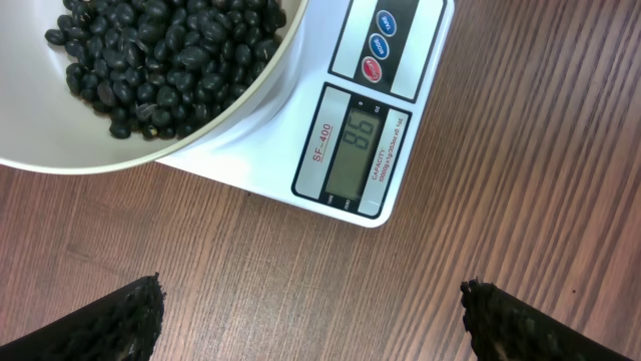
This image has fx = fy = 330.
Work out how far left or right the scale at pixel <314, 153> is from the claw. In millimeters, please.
4 to the left
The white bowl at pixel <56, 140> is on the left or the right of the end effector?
left
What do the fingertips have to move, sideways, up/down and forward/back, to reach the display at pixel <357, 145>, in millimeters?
21 to the right, then 7 up, then 111 forward
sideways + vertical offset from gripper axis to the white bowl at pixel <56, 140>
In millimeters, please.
113 to the left, then 27 up
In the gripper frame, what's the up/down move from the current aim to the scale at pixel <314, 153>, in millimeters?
3 up
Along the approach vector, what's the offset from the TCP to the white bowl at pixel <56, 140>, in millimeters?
60
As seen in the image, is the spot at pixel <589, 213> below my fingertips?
no
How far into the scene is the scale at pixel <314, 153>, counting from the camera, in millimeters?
189
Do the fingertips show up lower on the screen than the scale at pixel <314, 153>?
yes
